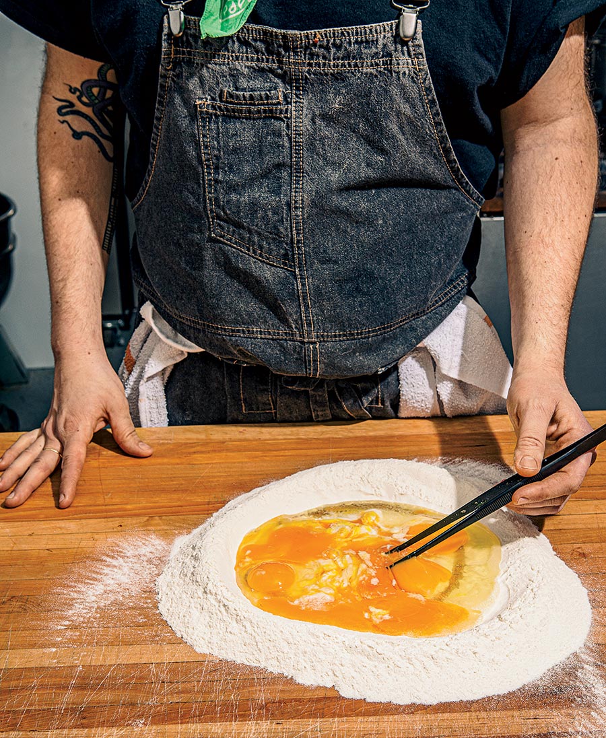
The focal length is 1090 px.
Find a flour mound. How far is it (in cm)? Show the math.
Location: (378, 660)
Opposite edges: (160, 577), (588, 613)
Size in the image = sqrt((588 - 160)^2 + (613 - 577)^2) = 430 px
True size: about 40.9 cm
Depth = focal length * true size / size in the image = 1090 * 40.9 / 430 = 103.7 cm
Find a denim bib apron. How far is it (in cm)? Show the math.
Location: (300, 197)
Opposite edges: (250, 25), (353, 374)
Size in the image = sqrt((353 - 250)^2 + (374 - 25)^2) = 364 px
True size: about 41.1 cm
Depth = focal length * true size / size in the image = 1090 * 41.1 / 364 = 123.1 cm
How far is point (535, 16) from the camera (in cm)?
119.8
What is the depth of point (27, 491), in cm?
123.2
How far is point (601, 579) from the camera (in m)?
1.08
